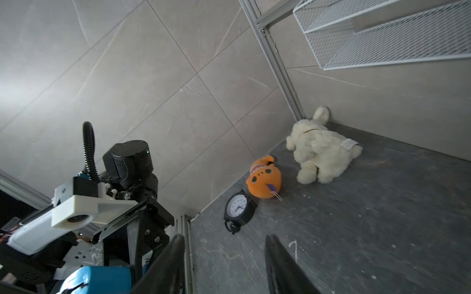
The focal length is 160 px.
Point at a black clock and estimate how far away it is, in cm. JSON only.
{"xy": [239, 210], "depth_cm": 57.2}
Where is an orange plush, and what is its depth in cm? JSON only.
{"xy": [264, 181], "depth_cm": 51.8}
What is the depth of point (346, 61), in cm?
31.1
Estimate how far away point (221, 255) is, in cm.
53.0
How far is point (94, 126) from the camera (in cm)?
59.3
